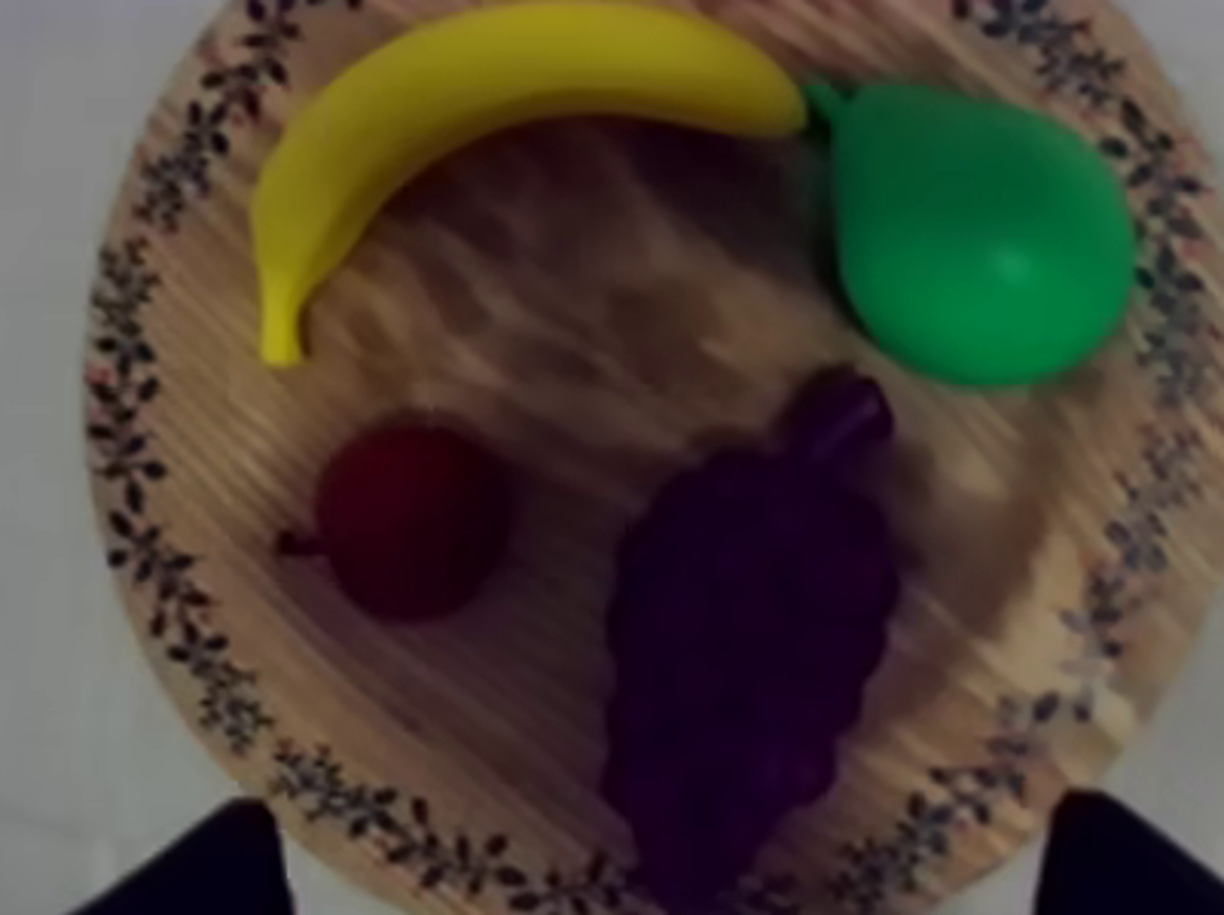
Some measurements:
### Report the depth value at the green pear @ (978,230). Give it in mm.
221 mm

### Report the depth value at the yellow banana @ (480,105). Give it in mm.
254 mm

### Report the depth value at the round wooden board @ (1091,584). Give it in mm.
282 mm

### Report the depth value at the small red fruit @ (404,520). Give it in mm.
258 mm

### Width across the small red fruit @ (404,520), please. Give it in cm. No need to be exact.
5 cm

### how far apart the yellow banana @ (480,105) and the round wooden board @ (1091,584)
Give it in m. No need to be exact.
0.19 m

